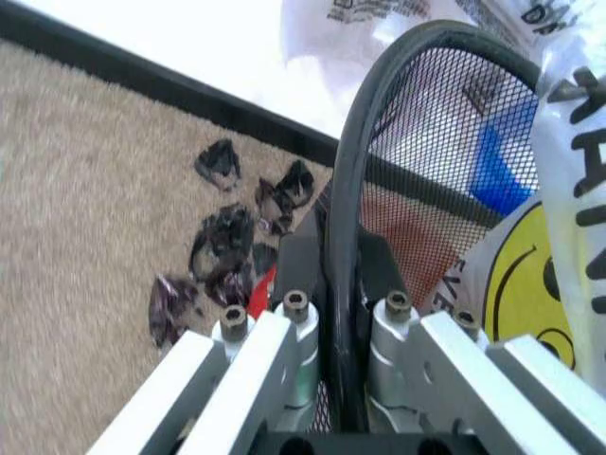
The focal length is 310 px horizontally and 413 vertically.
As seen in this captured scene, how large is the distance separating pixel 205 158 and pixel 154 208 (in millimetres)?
85

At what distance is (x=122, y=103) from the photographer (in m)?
0.397

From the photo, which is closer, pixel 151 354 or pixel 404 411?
pixel 404 411

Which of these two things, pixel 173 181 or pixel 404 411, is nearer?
pixel 404 411

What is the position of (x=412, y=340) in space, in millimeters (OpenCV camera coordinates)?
(29, 22, 81)

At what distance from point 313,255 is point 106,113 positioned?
1.281 ft

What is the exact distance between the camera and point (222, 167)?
1.435 ft

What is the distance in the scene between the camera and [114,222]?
36.2cm

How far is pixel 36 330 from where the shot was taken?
30.7 centimetres

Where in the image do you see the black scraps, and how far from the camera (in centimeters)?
(226, 246), 40.7 centimeters

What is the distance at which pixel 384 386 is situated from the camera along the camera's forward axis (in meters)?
0.091

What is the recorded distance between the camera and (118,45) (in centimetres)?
35.7

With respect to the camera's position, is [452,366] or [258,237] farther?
[258,237]

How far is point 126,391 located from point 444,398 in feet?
1.158

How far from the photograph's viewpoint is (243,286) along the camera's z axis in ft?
1.338

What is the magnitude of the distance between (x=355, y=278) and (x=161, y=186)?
356 mm

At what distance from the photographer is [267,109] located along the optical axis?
43.3 cm

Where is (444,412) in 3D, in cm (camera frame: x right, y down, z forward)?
(3.3, 3.2, 7.1)
